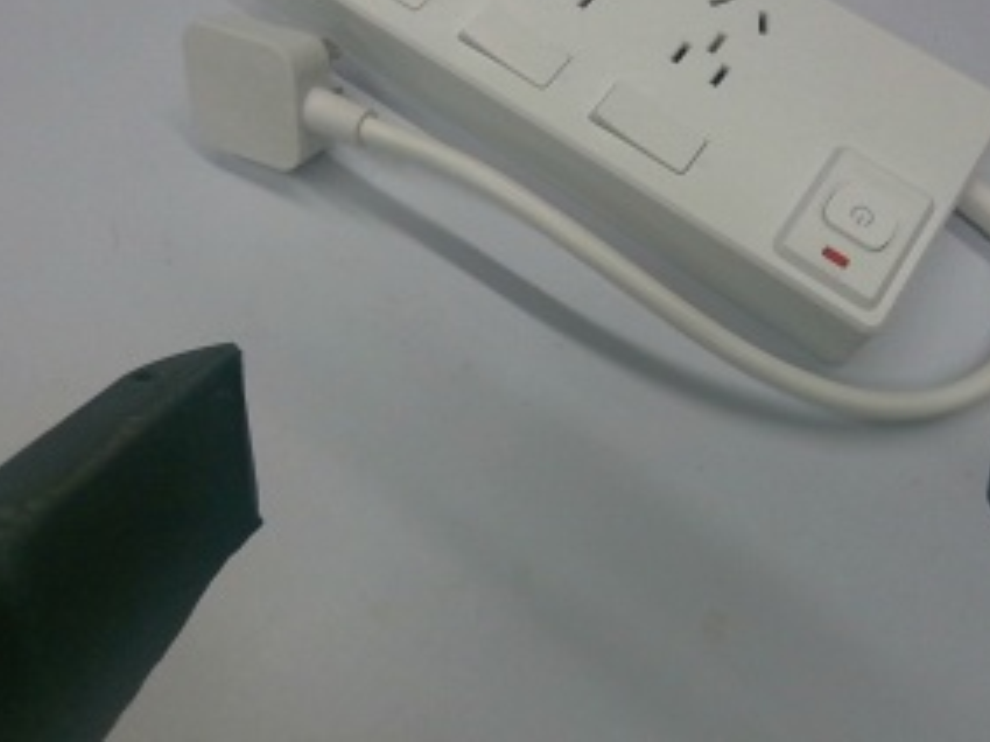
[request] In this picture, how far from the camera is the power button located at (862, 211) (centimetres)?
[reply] Around 19.1cm.
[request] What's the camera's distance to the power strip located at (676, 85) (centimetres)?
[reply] I'd estimate 20.5cm.
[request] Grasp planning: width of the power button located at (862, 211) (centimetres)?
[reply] About 1.8cm.
